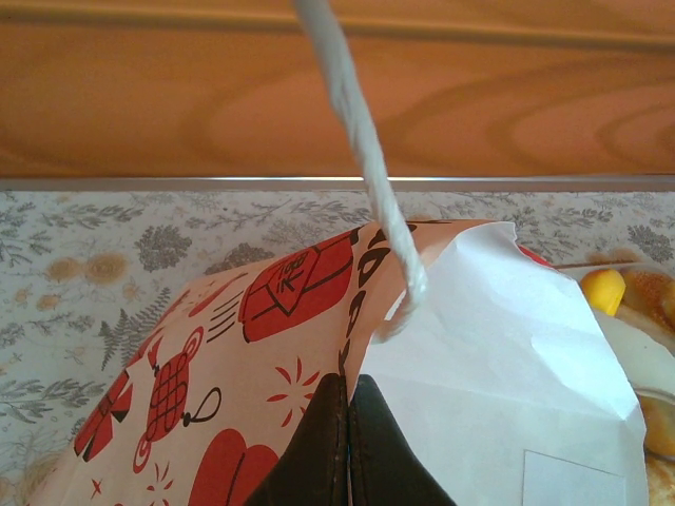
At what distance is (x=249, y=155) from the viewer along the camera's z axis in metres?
0.53

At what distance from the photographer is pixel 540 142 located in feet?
1.86

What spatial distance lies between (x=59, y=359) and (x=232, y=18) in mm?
355

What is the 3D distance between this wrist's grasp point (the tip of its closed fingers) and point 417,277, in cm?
3.2

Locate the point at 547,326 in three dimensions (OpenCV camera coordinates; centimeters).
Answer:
(7.9, 2.8, 15.3)

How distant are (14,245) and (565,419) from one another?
0.51 meters

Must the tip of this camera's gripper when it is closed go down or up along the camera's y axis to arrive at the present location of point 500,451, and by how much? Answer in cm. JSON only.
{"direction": "down", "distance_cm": 4.5}

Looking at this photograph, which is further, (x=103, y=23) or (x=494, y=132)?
(x=494, y=132)

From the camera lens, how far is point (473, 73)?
1.554 feet

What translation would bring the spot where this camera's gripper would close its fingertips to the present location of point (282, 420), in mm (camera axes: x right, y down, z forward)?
(-18, 15, 20)

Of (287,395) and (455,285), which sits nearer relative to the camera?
(287,395)

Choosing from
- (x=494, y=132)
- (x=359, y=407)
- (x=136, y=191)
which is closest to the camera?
(x=359, y=407)

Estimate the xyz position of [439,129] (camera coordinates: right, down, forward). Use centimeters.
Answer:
(13.1, -15.9, 53.1)

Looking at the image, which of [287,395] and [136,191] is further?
[136,191]

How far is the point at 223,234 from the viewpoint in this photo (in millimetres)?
465

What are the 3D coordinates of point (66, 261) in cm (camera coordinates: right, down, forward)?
(-27.9, 1.0, 42.0)

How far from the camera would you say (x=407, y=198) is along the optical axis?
534 mm

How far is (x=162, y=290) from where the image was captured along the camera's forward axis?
41.4cm

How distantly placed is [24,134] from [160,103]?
0.532 feet

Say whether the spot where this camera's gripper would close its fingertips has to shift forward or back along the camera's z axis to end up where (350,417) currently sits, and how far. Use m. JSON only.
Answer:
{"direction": "back", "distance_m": 0.023}

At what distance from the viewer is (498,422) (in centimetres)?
16.0

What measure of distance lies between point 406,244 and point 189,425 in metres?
0.10

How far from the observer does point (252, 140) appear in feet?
1.67

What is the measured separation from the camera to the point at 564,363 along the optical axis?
0.517 ft

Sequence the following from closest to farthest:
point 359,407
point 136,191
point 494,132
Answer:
1. point 359,407
2. point 136,191
3. point 494,132

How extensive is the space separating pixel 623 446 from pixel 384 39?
410 mm

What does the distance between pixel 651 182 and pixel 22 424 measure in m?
0.83
